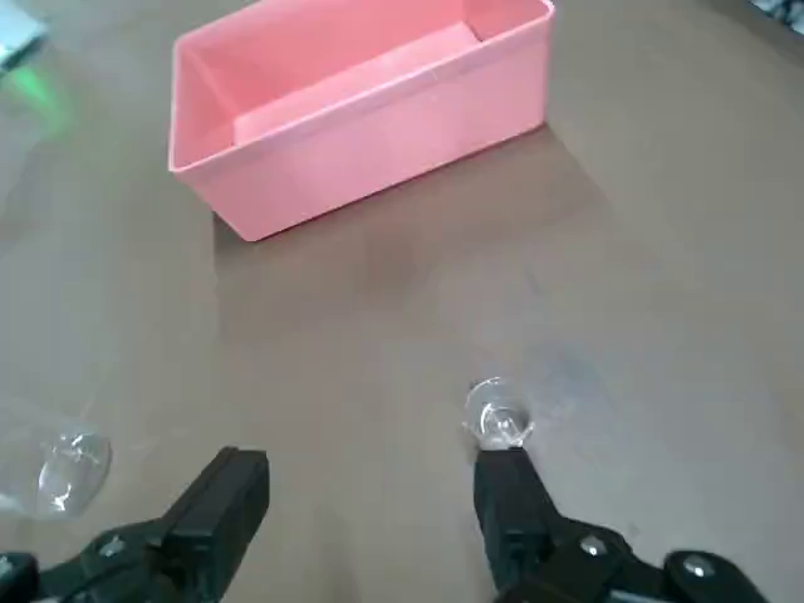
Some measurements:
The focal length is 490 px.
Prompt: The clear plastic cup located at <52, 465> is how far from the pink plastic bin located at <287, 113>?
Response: 419mm

